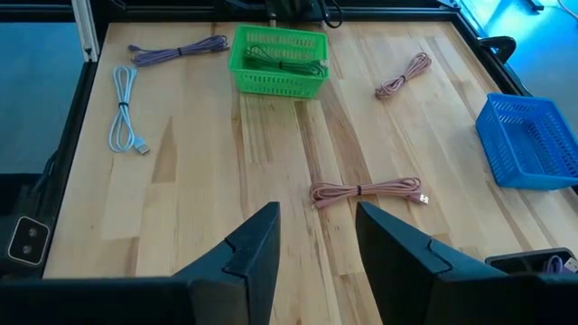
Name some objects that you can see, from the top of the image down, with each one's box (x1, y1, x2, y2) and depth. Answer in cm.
green plastic basket: [229, 24, 329, 98], 51.2 cm
purple cable: [128, 35, 228, 67], 49.0 cm
dark green cable: [244, 45, 326, 77], 50.2 cm
light blue usb cable: [108, 66, 150, 154], 47.4 cm
blue plastic basket: [476, 93, 578, 190], 48.9 cm
pink usb cable: [311, 177, 429, 209], 39.6 cm
black tray: [485, 247, 574, 274], 33.6 cm
purple cable: [543, 255, 564, 274], 33.4 cm

